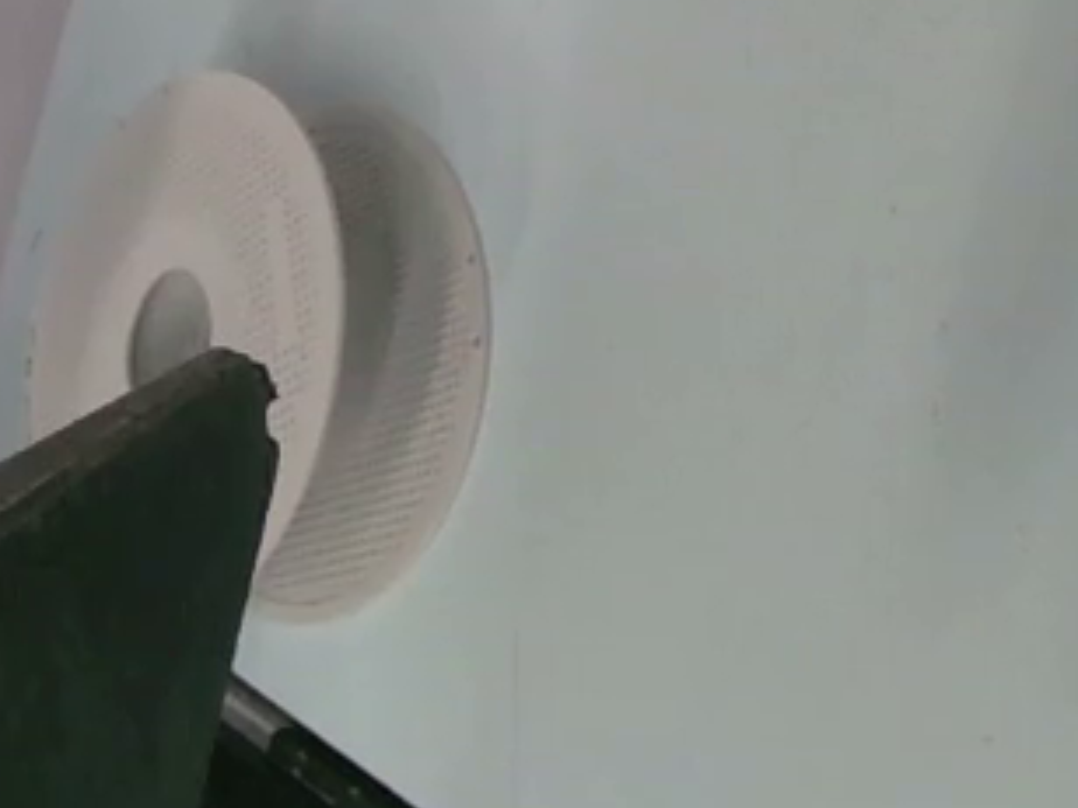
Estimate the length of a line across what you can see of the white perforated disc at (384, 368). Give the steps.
Physical size ≈ 17.7 cm
Endpoints: (358, 607), (412, 127)
Size in the image = sqrt((412 - 358)^2 + (607 - 127)^2) = 483 px
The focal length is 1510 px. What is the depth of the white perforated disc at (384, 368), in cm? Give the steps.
Depth = focal length * physical size / size in the image = 1510 * 17.7 / 483 = 55.3 cm
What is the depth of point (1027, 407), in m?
0.392
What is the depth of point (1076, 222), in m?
0.392
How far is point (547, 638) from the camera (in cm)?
48.5
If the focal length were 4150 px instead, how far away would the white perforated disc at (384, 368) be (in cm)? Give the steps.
Depth = focal length * physical size / size in the image = 4150 * 17.7 / 483 = 152.1 cm
